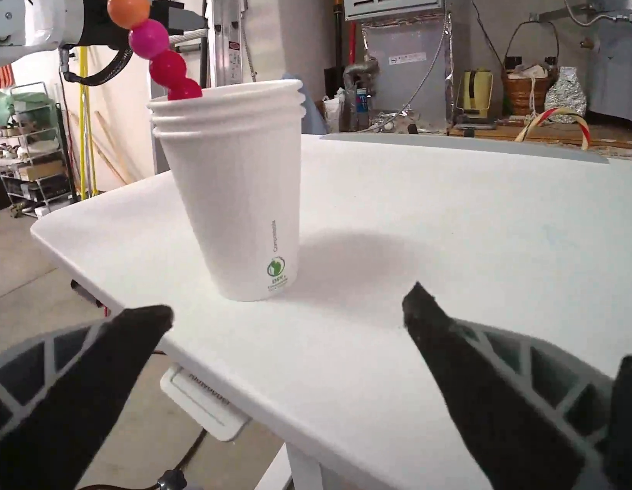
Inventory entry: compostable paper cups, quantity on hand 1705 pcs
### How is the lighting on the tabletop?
Bright, with soft shadows

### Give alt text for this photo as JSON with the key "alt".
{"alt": "White paper cups stacked on a white table in a cluttered workshop, with a string of colorful beads hanging at the rim and dark gripper fingers in the foreground"}

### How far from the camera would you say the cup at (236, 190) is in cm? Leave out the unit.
18.8

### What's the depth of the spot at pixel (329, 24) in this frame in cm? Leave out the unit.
173.9

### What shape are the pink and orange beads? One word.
Round

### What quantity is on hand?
The quantity on hand is 1705 pcs.

